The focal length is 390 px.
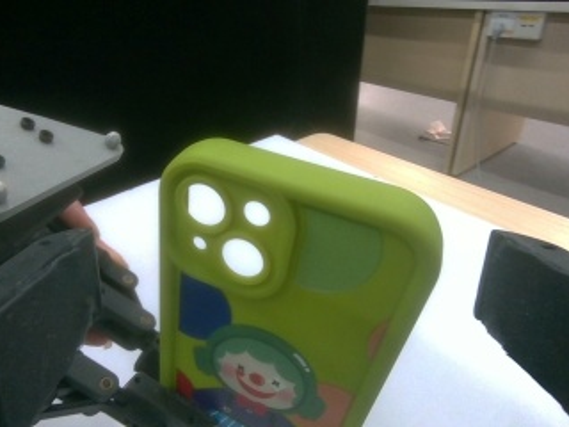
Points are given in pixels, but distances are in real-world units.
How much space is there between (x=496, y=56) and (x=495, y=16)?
0.135 m

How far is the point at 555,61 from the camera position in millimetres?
1361

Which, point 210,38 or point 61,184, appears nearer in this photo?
point 61,184

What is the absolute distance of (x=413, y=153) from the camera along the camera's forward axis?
202.3cm

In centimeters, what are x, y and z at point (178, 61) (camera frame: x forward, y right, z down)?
(108.5, -30.4, -43.6)

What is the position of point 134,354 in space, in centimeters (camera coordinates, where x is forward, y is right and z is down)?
(27.7, -11.2, 10.5)

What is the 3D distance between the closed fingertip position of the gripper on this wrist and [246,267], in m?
0.249

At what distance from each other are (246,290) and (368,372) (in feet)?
0.137

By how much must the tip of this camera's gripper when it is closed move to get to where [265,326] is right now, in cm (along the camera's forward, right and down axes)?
(0.3, -0.5, 2.7)

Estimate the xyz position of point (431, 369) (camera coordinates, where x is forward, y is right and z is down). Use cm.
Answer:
(26.8, 9.8, 10.5)

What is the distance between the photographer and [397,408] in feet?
0.806

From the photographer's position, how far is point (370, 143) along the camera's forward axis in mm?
2163

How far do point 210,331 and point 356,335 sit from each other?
4.7 centimetres

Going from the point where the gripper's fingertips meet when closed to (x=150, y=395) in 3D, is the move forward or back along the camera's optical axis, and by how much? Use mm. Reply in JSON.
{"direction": "forward", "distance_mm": 28}

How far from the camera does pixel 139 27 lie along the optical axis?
95.7 cm

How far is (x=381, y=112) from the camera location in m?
2.524

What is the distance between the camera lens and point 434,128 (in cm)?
224.6

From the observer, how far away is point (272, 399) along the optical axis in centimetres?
13.1

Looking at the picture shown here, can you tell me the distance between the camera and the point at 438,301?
1.045 ft

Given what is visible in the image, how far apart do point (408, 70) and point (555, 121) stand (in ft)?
1.973

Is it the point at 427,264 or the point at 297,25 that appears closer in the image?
the point at 427,264

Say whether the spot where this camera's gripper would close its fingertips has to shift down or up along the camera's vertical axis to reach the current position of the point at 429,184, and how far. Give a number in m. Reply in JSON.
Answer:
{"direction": "up", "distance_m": 0.044}

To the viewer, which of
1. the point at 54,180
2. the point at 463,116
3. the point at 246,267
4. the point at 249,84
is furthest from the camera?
the point at 463,116

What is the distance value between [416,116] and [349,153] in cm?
204.0

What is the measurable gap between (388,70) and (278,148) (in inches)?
57.19

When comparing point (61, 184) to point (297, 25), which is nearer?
point (61, 184)

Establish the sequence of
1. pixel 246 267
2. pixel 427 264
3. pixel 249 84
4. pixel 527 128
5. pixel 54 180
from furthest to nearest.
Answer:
pixel 527 128 → pixel 249 84 → pixel 246 267 → pixel 54 180 → pixel 427 264
